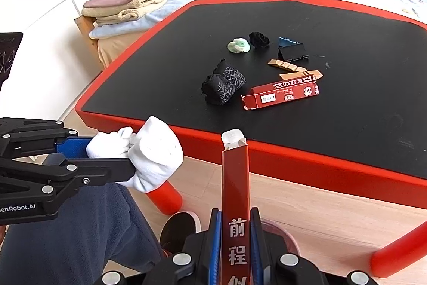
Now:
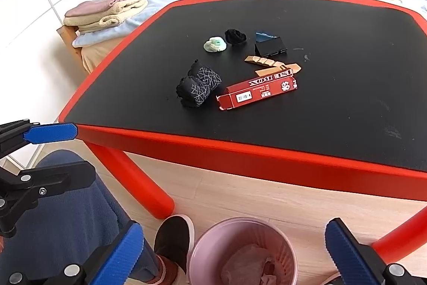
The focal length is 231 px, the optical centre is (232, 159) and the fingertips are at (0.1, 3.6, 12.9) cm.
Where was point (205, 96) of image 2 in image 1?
[230, 95]
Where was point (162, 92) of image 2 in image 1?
[185, 89]
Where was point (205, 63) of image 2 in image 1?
[230, 63]
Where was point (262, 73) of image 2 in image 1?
[285, 77]
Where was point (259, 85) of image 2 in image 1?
[283, 88]
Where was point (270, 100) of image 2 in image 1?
[292, 103]
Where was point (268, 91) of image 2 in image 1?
[291, 95]
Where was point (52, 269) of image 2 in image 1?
[63, 261]
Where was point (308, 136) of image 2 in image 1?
[328, 141]
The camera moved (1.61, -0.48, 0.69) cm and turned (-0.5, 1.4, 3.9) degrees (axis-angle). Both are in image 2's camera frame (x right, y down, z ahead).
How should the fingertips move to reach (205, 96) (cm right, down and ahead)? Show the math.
Same point in image 1: (230, 95)
Lens distortion: small
Corrected for the turn = (230, 95) rotated by (0.5, -1.4, -3.9) degrees = (220, 93)
Disparity in x = 220 − 205 = 15 px
Pixels from centre = 220 − 232 = -12 px
Depth = (focal length × move right − pixels from centre × move ahead) ÷ disparity = (231 × 1.61 − (-12) × 0.69) ÷ 15 = (371.91 − (-8.28)) ÷ 15 = 380.19 ÷ 15 = 25.3 cm
Right of the camera ≈ -3.0 cm
Down from the camera ≈ -7.2 cm
From the fingertips = (right, down, depth) − fingertips = (-3.0, -7.2, 25.3) − (0.1, 3.6, 12.9) = (-3.1, -10.8, 12.4) cm
Is that point where the fingertips would close? no
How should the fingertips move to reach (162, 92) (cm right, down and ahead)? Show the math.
Same point in image 1: (185, 89)
Lens distortion: too large to triangulate
Depth ≈ 29.7 cm
Right of the camera ≈ -9.6 cm
Down from the camera ≈ -9.2 cm
From the fingertips = (right, down, depth) − fingertips = (-9.6, -9.2, 29.7) − (0.1, 3.6, 12.9) = (-9.7, -12.8, 16.8) cm
Is that point where the fingertips would close? no
